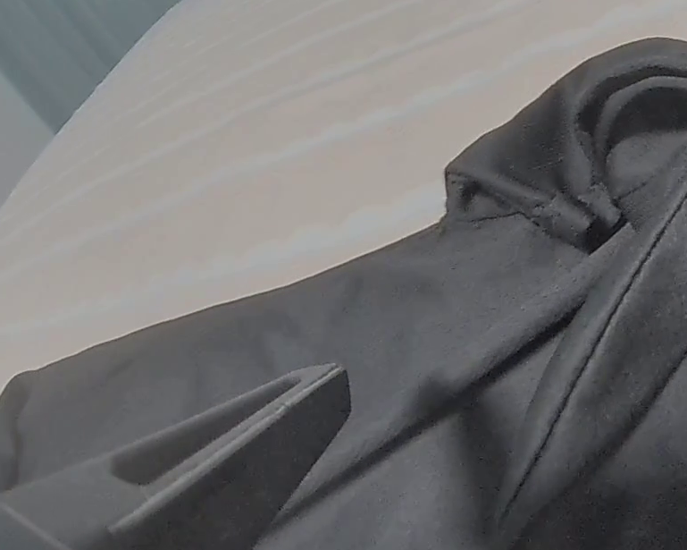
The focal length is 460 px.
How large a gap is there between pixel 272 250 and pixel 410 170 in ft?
0.250

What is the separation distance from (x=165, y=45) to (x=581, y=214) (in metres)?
0.873

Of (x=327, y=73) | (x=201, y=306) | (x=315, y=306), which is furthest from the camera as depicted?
(x=327, y=73)

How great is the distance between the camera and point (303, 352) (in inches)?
7.08

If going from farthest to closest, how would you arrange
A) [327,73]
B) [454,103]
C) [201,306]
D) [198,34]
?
1. [198,34]
2. [327,73]
3. [201,306]
4. [454,103]

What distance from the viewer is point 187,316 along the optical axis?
0.791ft

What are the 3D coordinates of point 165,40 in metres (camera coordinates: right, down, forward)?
(-0.363, -0.404, 0.839)

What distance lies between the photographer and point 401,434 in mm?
140

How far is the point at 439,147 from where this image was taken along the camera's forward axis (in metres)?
0.204

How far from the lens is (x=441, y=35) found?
26.6 cm

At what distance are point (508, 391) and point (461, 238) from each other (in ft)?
0.189

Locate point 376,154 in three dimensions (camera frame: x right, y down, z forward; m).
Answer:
(0.014, -0.058, 0.228)

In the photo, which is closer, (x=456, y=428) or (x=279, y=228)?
(x=456, y=428)

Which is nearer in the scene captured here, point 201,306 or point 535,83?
point 535,83

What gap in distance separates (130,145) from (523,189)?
461 mm

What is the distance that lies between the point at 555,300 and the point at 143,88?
68.2 centimetres

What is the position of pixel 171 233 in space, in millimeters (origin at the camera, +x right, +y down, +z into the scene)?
(-109, -22, 308)

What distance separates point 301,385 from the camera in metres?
0.098

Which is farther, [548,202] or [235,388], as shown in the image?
[235,388]

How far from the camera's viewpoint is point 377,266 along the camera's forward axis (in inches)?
7.11

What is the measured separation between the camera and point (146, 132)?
48.5 centimetres

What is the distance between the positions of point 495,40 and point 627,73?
14.2 cm

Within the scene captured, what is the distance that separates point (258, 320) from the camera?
204mm
